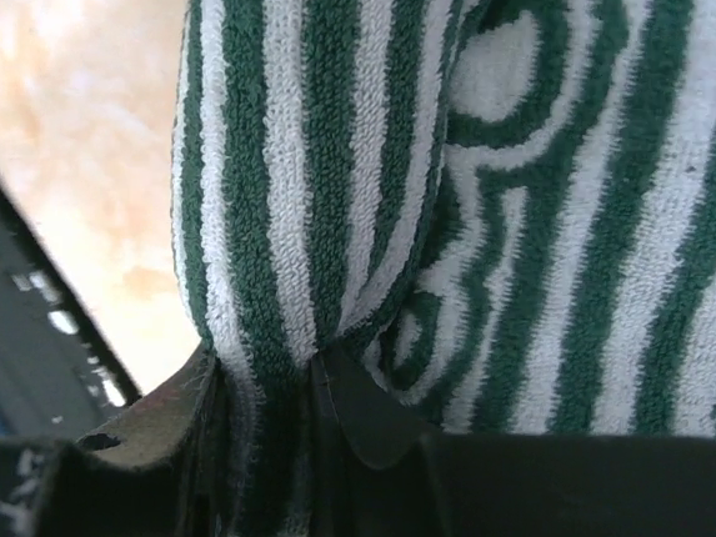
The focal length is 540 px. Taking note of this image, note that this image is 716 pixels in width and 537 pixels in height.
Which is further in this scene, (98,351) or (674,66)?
(98,351)

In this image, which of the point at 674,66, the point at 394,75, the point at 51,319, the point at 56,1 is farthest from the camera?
the point at 51,319

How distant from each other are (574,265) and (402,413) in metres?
0.065

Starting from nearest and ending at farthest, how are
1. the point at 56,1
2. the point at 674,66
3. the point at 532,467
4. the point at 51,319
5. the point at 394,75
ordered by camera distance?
1. the point at 532,467
2. the point at 394,75
3. the point at 674,66
4. the point at 56,1
5. the point at 51,319

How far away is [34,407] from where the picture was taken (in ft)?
0.685

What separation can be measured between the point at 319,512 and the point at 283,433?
0.018 meters

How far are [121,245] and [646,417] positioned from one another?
0.168 meters

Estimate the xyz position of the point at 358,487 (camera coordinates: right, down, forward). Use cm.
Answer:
(0.0, 2.6, 6.5)

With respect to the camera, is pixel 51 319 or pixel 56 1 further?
pixel 51 319

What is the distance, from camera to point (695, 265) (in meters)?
0.128

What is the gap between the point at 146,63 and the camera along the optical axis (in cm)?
17.4

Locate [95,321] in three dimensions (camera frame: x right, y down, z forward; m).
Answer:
(-0.101, 0.021, 0.198)

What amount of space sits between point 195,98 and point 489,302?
0.083 metres

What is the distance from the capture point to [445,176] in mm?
139

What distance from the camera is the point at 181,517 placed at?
0.217 ft

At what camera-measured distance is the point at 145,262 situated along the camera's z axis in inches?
7.40

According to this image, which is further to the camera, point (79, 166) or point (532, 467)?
point (79, 166)

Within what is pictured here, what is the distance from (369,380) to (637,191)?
0.246ft

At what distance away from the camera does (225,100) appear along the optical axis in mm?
98

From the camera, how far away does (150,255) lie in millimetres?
187

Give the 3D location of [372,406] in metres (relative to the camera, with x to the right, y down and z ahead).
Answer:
(0.002, 0.023, 0.090)

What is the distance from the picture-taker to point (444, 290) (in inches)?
5.50
